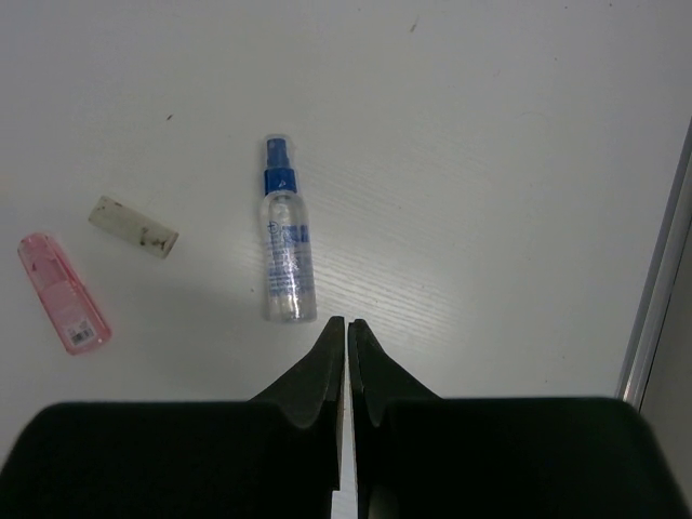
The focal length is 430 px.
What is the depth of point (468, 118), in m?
0.344
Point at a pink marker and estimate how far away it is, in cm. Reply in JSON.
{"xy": [66, 294], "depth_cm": 27.4}
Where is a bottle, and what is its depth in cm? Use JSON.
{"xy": [287, 244], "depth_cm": 28.7}
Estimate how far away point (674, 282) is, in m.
0.403
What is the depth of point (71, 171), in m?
0.287
